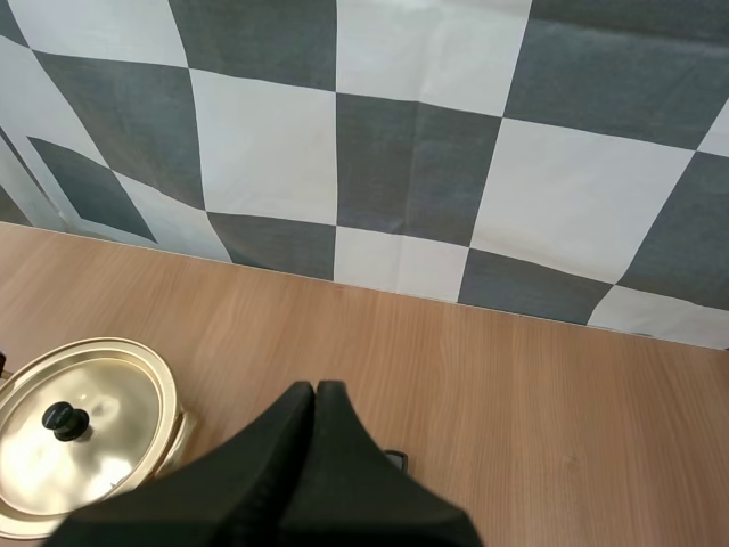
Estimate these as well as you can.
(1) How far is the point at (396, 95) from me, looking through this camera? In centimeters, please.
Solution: 39.5 centimeters.
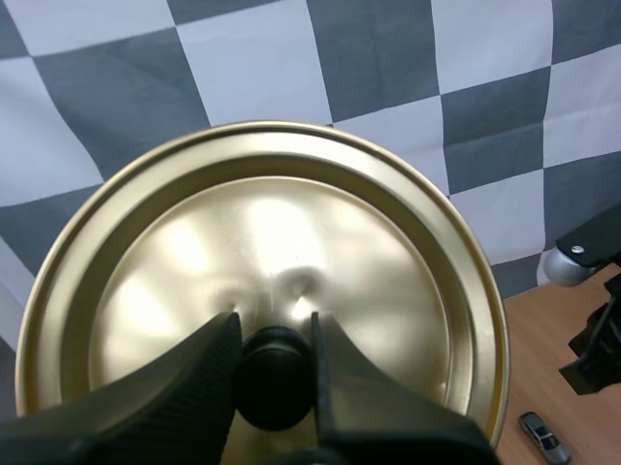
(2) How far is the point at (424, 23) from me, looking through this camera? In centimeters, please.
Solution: 47.3 centimeters.
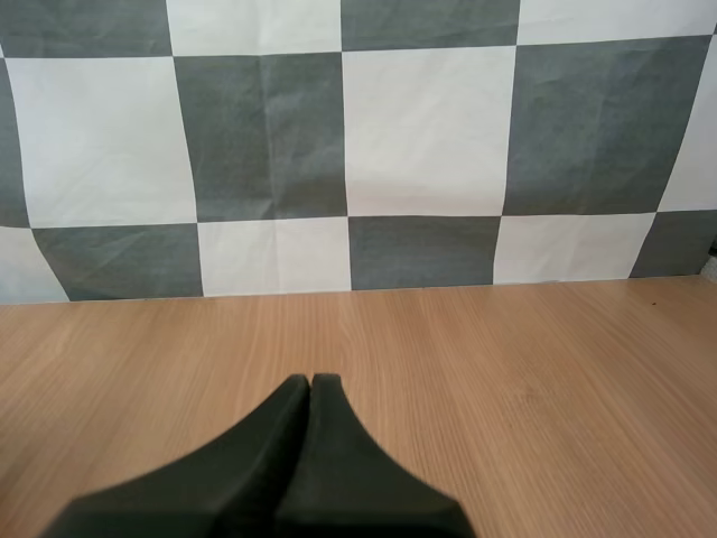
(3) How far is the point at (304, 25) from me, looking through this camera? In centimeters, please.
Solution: 38.1 centimeters.
